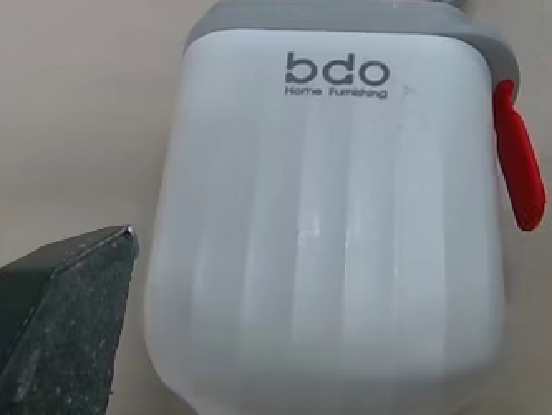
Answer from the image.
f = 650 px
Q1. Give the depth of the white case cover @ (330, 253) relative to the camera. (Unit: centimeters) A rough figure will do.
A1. Around 10 cm.

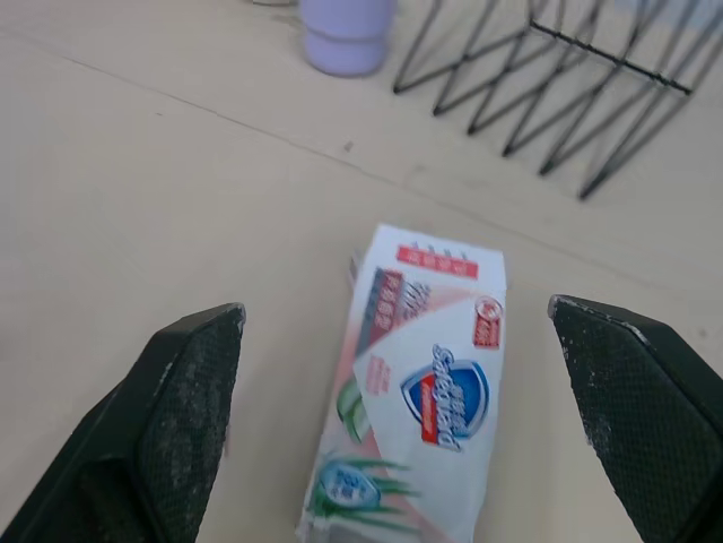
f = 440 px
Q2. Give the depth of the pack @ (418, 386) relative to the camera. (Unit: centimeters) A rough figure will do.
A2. Around 14 cm.

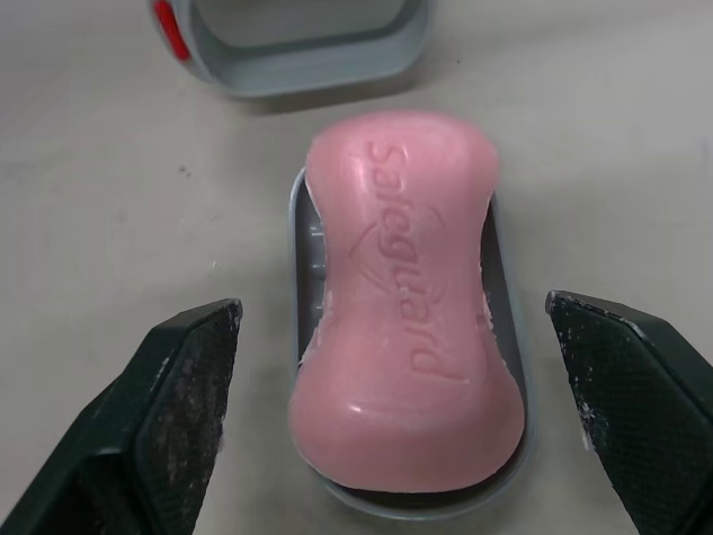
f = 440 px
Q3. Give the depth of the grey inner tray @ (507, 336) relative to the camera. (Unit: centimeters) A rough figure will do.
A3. Around 11 cm.

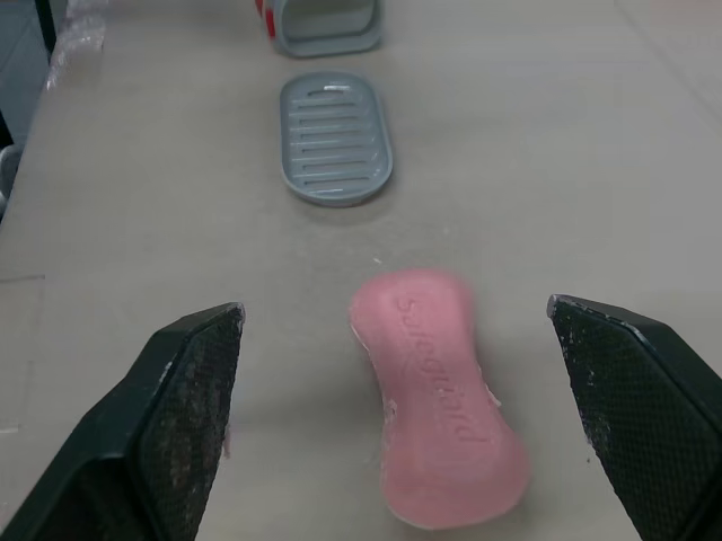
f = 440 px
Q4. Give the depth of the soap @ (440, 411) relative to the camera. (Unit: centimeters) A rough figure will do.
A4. Around 14 cm.

